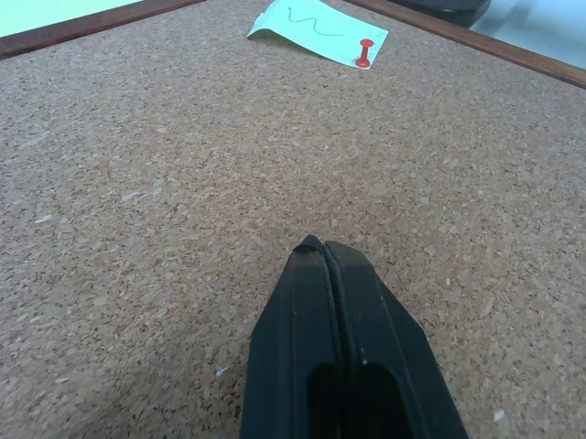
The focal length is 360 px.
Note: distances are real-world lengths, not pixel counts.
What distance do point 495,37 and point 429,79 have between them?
107 mm

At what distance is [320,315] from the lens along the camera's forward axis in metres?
0.067

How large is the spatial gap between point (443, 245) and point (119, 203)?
0.346ft

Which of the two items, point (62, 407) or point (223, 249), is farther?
point (223, 249)

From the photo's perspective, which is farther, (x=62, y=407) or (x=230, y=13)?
(x=230, y=13)

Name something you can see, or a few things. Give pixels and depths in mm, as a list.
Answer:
- red pushpin (363, 54): 196 mm

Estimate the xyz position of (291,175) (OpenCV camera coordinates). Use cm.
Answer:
(-0.1, -1.7, 13.1)

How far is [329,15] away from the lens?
22.2 centimetres

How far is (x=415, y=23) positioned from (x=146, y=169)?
7.71 inches

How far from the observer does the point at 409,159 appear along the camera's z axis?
0.141 m

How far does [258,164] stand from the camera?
0.438 ft

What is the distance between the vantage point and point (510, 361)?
0.306ft

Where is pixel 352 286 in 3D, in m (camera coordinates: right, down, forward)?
(0.012, 0.013, 0.074)

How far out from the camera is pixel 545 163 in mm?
147

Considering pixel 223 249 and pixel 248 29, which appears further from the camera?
pixel 248 29

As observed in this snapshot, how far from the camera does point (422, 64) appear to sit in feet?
0.638

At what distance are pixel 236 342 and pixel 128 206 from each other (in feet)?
0.192

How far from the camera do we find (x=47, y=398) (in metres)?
0.080
